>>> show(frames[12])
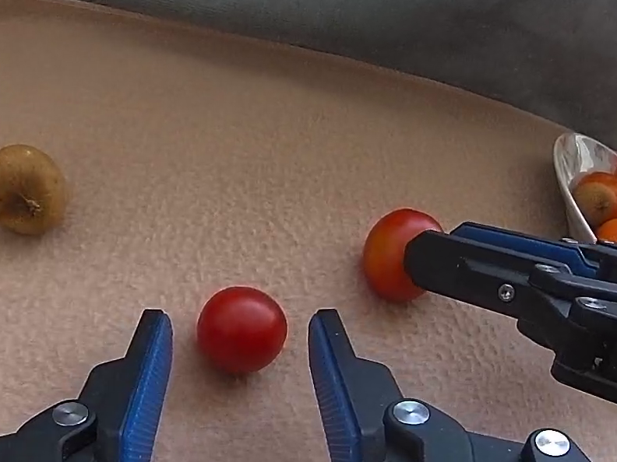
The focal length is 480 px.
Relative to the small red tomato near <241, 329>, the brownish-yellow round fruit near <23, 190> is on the left in the image.
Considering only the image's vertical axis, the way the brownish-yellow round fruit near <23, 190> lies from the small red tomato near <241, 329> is up.
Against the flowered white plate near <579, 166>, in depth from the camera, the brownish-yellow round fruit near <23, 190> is closer.
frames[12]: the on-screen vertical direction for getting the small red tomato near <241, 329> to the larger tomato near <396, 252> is up
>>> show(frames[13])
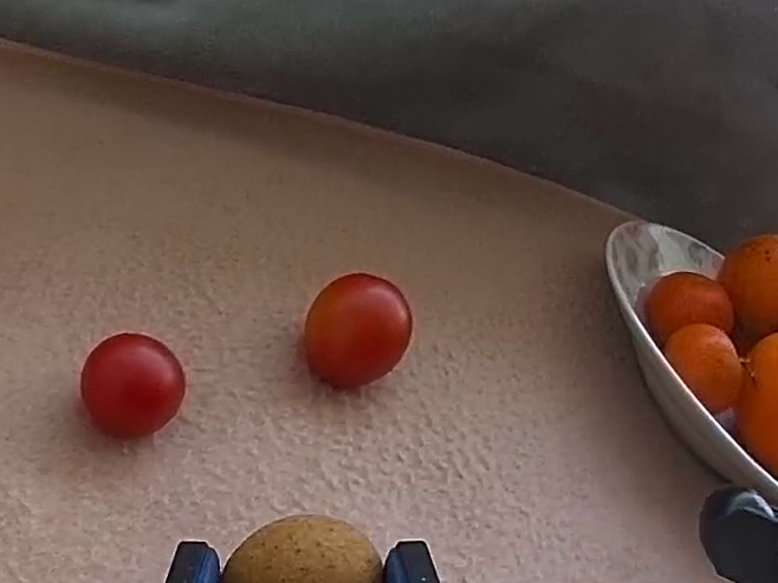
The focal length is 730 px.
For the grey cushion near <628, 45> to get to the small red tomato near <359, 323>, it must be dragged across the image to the left.
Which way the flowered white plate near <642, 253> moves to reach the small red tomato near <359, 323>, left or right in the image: left.
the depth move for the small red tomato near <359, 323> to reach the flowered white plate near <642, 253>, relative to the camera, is farther
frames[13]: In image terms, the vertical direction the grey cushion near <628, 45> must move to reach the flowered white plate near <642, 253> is down.
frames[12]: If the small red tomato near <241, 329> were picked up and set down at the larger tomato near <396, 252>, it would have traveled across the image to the right.
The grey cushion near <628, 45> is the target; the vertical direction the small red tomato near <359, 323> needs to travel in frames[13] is up.
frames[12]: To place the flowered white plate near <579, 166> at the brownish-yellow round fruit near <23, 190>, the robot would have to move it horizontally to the left in the image.
